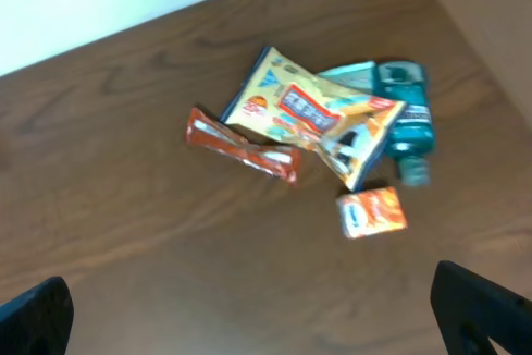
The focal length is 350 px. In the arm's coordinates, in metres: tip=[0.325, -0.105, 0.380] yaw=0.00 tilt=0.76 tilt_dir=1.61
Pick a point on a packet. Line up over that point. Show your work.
Packet: at (275, 160)
Spot straight below the gripper: (254, 294)
Error right in the image ~ 0.029 m
Error up in the image ~ 0.164 m
Image right, in the arm's axes = (cos(yaw), sin(yaw)) = (cos(0.00), sin(0.00)) = (1.000, 0.000)
Image up, in the arm's axes = (-sin(yaw), cos(yaw)) = (0.000, 1.000)
Move = error right * image right + error up * image up = 0.029 * (1.000, 0.000) + 0.164 * (0.000, 1.000) = (0.029, 0.164) m
Goal = tip + move = (0.325, -0.105) + (0.029, 0.164) = (0.354, 0.059) m
Distance to move = sqrt(0.029**2 + 0.164**2) = 0.167 m
Already lined up (within 0.02 m)? 0.167 >= 0.02, so no
